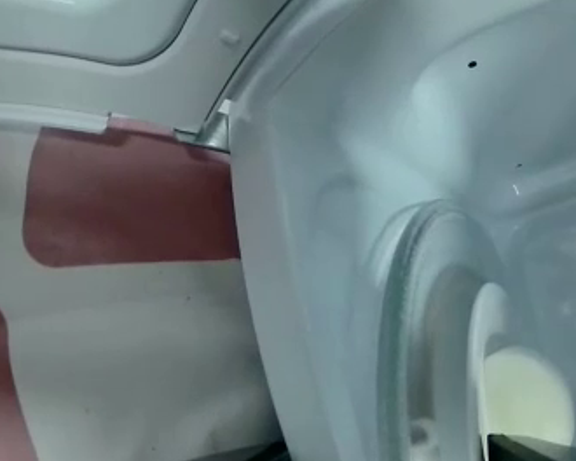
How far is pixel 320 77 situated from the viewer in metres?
0.080

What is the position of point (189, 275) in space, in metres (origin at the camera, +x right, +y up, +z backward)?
(-0.036, -0.015, -0.099)

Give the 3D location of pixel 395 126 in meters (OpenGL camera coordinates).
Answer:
(0.043, 0.047, -0.109)

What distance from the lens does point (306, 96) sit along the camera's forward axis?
86 millimetres

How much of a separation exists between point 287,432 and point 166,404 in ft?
0.143

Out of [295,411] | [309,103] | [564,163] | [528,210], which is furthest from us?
[528,210]

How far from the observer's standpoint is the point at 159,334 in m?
0.085

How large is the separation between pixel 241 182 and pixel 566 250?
271 millimetres

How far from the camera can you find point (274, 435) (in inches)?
3.30

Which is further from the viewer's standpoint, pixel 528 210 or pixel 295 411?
pixel 528 210

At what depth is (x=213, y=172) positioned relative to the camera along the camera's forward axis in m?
0.119

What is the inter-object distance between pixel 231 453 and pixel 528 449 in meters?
0.096

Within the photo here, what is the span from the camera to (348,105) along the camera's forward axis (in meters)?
0.092

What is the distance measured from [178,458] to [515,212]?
298 mm

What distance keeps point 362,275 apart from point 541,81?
0.136m

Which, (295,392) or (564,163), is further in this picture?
(564,163)

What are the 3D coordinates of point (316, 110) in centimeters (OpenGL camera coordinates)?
(0.8, 4.0, -9.1)

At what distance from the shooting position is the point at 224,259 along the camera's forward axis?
0.108m

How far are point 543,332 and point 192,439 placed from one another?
0.944 feet

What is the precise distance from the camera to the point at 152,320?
0.283 feet

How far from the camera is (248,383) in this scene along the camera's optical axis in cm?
9.0

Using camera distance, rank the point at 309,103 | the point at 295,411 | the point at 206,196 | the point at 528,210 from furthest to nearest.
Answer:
the point at 528,210 → the point at 206,196 → the point at 309,103 → the point at 295,411
